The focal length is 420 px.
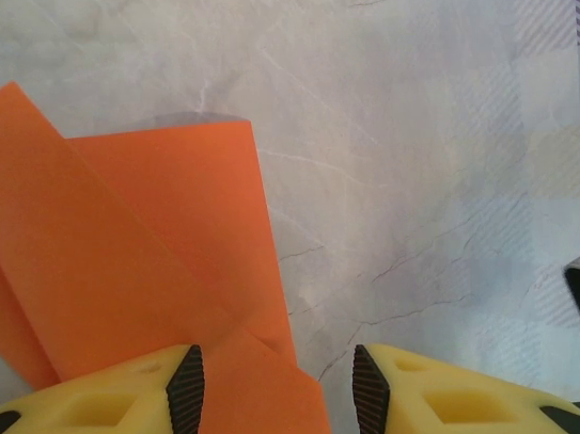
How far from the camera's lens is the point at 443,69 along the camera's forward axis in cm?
19.8

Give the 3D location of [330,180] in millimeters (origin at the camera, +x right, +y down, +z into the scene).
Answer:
(13, -12, 137)

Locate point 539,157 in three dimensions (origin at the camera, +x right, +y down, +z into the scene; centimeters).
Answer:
(18.8, -4.5, 31.9)

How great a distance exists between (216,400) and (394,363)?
46 mm

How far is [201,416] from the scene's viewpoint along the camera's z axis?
0.323 feet

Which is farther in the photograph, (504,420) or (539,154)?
(539,154)

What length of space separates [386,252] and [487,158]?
0.12 metres

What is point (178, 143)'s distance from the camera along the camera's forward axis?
92 mm

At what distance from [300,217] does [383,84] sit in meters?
0.07

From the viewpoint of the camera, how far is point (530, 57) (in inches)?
11.75

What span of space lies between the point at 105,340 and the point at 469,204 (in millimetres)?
193

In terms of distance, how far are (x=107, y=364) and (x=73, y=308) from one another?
14 millimetres

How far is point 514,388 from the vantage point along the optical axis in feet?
0.23

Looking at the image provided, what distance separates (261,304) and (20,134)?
0.07m

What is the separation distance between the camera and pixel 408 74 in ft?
0.57

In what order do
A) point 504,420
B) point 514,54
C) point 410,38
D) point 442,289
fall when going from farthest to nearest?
point 514,54 → point 442,289 → point 410,38 → point 504,420

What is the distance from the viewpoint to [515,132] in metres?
0.28

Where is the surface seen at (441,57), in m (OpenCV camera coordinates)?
(0.071, -0.075, 0.196)

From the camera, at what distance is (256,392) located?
0.11 meters

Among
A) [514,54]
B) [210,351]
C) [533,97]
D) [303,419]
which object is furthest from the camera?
[533,97]

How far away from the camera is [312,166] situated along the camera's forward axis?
0.429 ft

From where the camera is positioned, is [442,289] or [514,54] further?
[514,54]

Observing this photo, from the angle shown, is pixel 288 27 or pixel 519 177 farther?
pixel 519 177
